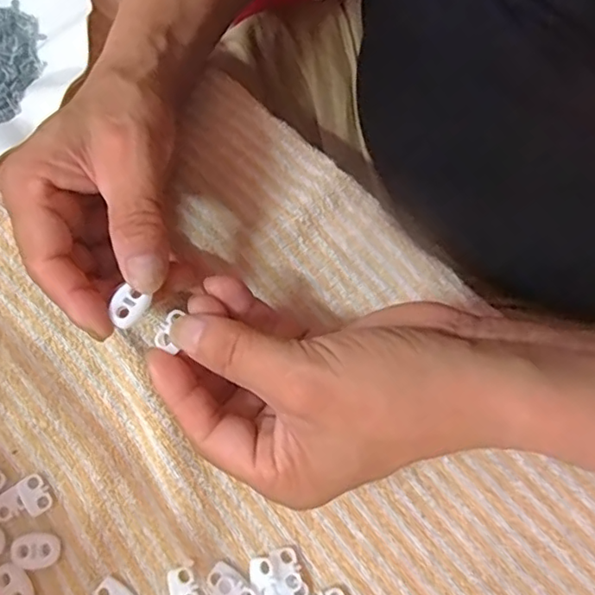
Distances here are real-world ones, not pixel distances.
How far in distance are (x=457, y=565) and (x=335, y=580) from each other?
2.09 inches

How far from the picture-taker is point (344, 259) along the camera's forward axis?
314mm

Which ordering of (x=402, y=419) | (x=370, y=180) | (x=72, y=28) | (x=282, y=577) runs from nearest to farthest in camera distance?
(x=402, y=419), (x=282, y=577), (x=72, y=28), (x=370, y=180)

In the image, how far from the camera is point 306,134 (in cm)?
40.7

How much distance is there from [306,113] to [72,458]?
0.897 ft

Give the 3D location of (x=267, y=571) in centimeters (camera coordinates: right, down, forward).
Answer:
(-1.4, 11.9, 25.6)

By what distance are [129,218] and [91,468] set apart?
4.86 inches

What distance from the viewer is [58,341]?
0.287 m

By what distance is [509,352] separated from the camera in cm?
22.3

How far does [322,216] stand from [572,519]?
0.590ft

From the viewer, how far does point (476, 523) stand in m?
0.276

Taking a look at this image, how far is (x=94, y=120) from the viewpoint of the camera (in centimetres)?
23.6

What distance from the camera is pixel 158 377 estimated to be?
234mm

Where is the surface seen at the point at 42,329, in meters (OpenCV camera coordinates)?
(-0.134, 0.017, 0.288)

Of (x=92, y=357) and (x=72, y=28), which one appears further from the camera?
(x=72, y=28)

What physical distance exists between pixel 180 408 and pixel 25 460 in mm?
97

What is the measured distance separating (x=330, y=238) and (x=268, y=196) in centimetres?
4.1

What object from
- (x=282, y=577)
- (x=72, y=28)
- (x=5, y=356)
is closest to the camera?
(x=282, y=577)

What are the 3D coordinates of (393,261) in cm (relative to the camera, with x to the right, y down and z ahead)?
(4.7, -1.9, 31.4)

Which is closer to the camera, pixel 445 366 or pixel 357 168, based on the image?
pixel 445 366

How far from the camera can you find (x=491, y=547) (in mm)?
272

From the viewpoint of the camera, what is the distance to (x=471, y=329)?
0.769 feet

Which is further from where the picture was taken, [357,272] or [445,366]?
[357,272]
